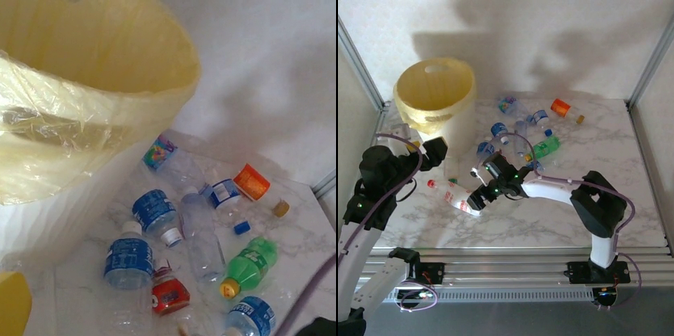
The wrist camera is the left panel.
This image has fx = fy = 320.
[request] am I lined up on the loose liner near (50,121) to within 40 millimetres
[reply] no
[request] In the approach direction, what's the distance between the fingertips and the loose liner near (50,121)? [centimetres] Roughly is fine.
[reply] Still 12 centimetres.
